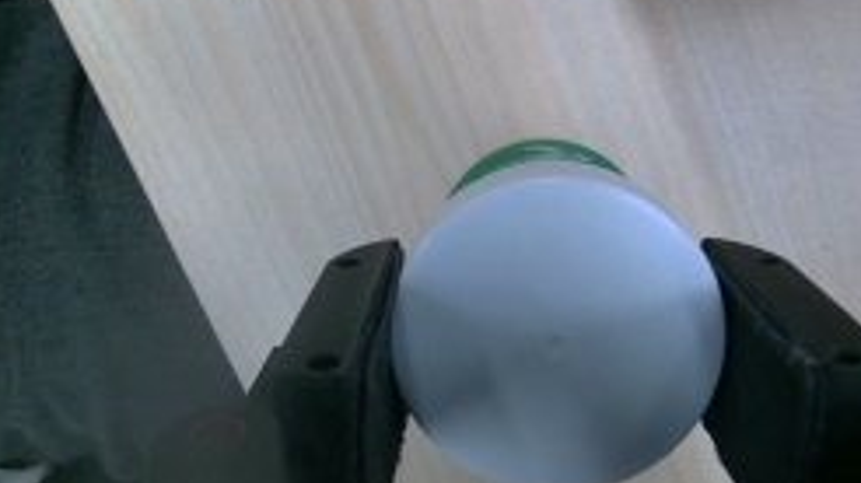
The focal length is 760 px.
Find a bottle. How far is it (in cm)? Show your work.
Location: (558, 334)
Opposite edges: (422, 238), (699, 422)
Size in the image = sqrt((699 - 422)**2 + (422 - 238)**2) = 333 px
Physical size ~ 3.9 cm
Depth = focal length * physical size / size in the image = 760 * 3.9 / 333 = 8.9 cm
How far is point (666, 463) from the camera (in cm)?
20.2
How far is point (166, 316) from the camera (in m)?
0.27
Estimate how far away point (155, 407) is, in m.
0.28
